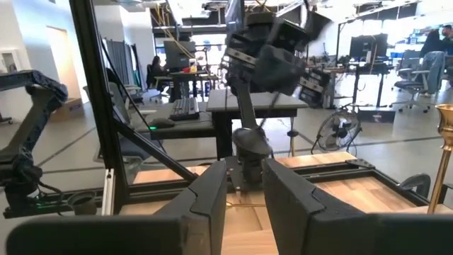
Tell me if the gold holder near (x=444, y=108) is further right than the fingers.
Yep.
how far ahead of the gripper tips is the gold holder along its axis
12.4 centimeters.
